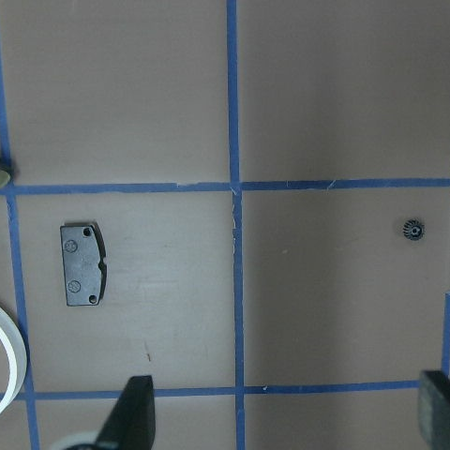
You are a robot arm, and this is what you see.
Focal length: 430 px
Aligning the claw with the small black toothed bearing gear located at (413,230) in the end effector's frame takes 16.0 centimetres to the right and 2.2 centimetres up.
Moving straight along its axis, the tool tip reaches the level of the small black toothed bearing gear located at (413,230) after 29.8 centimetres.
